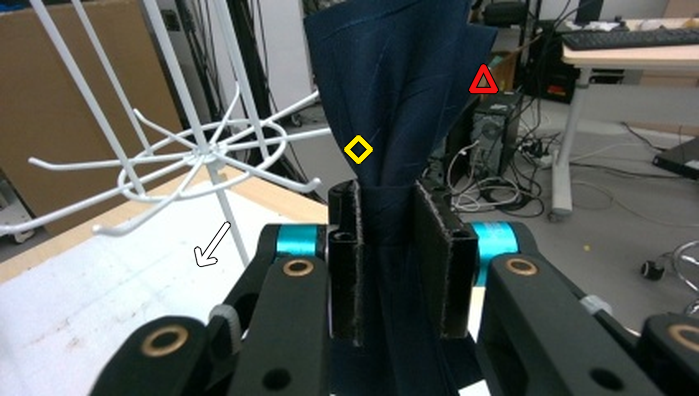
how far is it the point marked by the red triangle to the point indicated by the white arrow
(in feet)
7 feet.
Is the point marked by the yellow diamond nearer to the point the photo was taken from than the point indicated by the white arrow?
Yes.
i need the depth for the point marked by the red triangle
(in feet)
7 feet.
